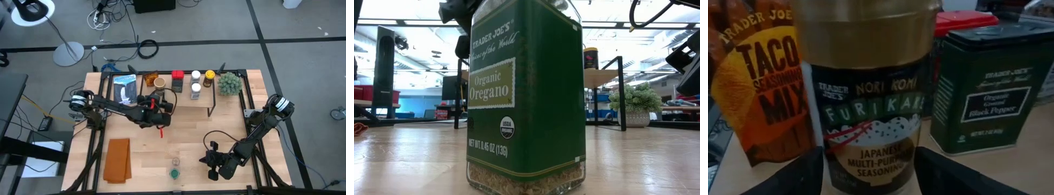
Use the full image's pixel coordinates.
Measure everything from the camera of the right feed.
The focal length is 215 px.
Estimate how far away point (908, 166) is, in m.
0.11
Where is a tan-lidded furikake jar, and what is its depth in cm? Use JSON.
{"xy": [869, 125], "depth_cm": 8.7}
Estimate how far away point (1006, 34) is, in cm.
11.6
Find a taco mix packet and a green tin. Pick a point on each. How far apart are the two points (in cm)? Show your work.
Taco mix packet: pixel (767, 86), depth ≈ 13.5 cm
Green tin: pixel (988, 93), depth ≈ 13.1 cm
Gap in the image plane ≈ 13.8 cm
Depth gap = 13.5 − 13.1 = 0.4 cm
Straight-line distance = √(gap in the image plane² + depth gap²) = √(13.8² + 0.4²) = 13.8 cm
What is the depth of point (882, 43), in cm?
7.0
